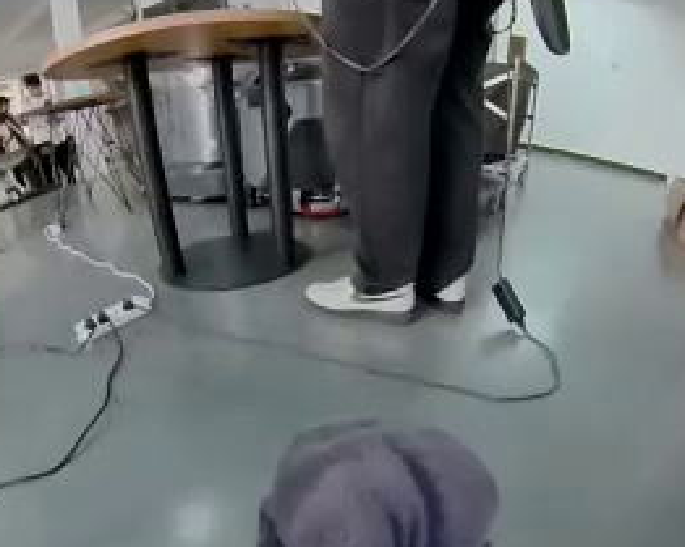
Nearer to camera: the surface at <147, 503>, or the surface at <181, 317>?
the surface at <147, 503>
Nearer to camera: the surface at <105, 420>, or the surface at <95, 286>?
the surface at <105, 420>
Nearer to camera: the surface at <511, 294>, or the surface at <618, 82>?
the surface at <511, 294>
